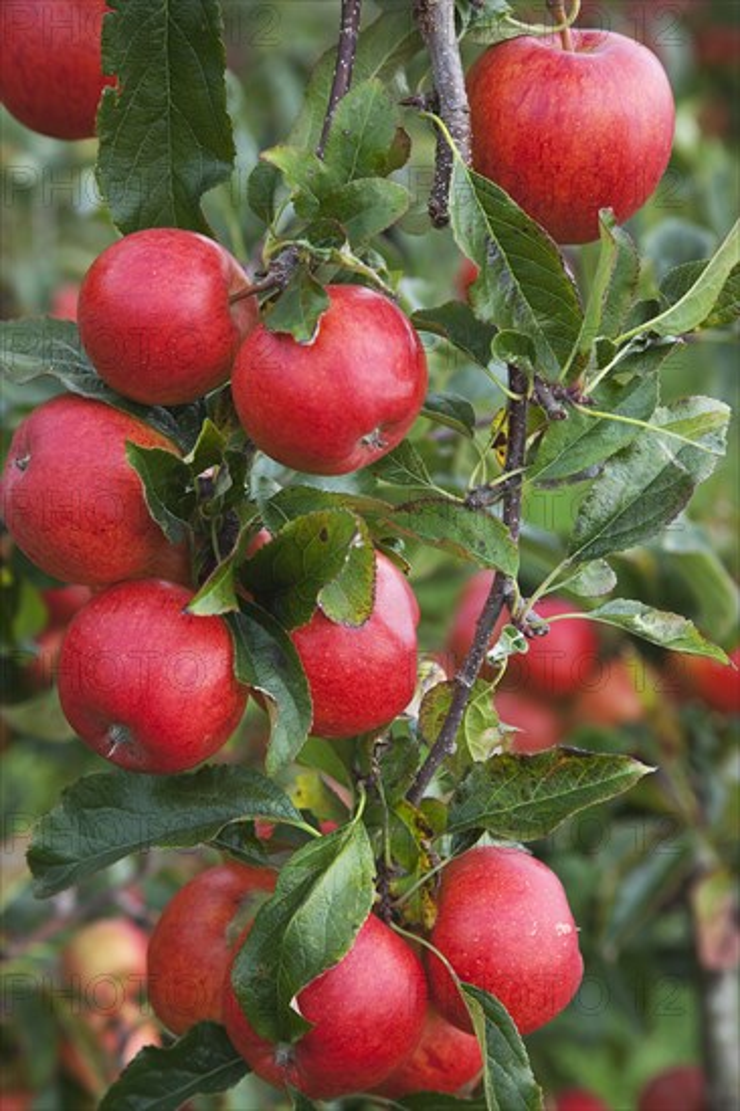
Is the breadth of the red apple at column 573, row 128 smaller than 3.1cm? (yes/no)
No
